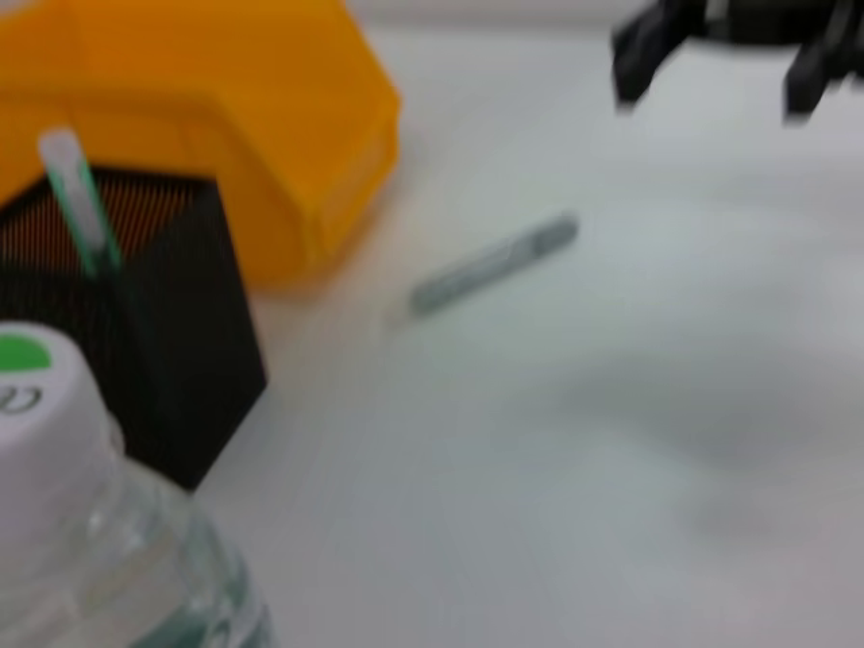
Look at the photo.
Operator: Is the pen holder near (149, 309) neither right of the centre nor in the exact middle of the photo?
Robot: Yes.
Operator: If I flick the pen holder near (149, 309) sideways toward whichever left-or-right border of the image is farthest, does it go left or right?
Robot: Right.
